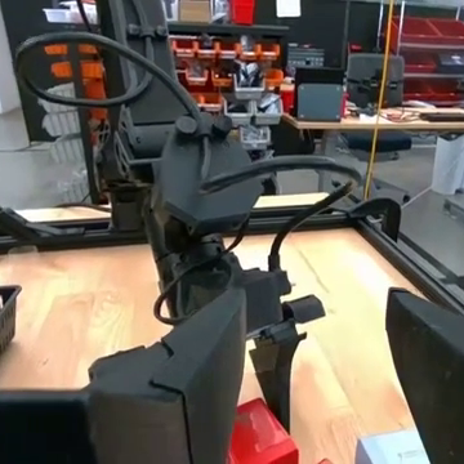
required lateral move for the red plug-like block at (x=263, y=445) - Left
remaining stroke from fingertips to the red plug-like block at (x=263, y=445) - 0.12 meters
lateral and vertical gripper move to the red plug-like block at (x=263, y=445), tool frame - Left: 0.02 meters, down: 0.18 meters
